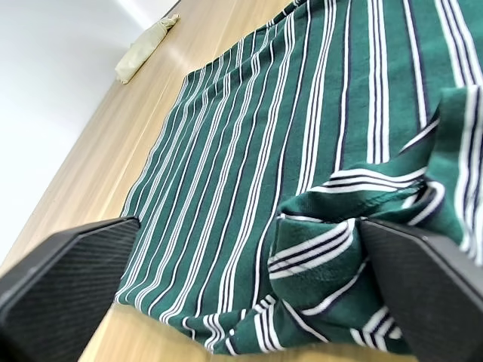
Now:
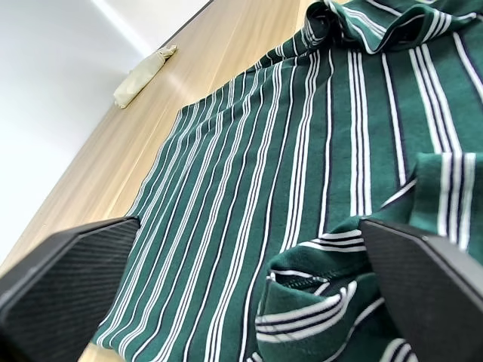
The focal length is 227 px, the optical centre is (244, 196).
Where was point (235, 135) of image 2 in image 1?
[244, 96]
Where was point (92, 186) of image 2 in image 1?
[99, 161]
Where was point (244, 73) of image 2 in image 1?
[253, 32]
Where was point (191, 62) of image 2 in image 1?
[194, 29]
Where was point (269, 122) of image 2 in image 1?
[281, 79]
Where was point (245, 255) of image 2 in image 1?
[257, 210]
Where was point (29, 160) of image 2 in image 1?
[34, 138]
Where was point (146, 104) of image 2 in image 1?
[149, 77]
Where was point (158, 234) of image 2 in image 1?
[169, 199]
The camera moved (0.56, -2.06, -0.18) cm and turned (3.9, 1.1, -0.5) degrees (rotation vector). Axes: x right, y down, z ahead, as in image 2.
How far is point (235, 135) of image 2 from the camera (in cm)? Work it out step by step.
Match in image 1: (244, 96)
Lens distortion: small
Without the rotation = (244, 96) rotated by (-3.9, -1.1, 0.5) degrees = (240, 114)
Shift in y = 114 − 135 = -21 px
Pixels from centre = 114 − 196 = -82 px
Depth = (focal length × move down − pixels from centre × move ahead) ÷ shift = (227 × (-2.06) − (-82) × (-0.18)) ÷ (-21) = (-467.62 − 14.76) ÷ (-21) = -482.38 ÷ (-21) = 23.0 cm
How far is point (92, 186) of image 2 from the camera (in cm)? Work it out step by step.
Match in image 1: (99, 161)
Lens distortion: small
Without the rotation = (99, 161) rotated by (-3.9, -1.1, 0.5) degrees = (94, 175)
Shift in y = 175 − 186 = -11 px
Pixels from centre = 175 − 196 = -21 px
Depth = (focal length × move down − pixels from centre × move ahead) ÷ shift = (227 × (-2.06) − (-21) × (-0.18)) ÷ (-11) = (-467.62 − 3.78) ÷ (-11) = -471.4 ÷ (-11) = 42.9 cm
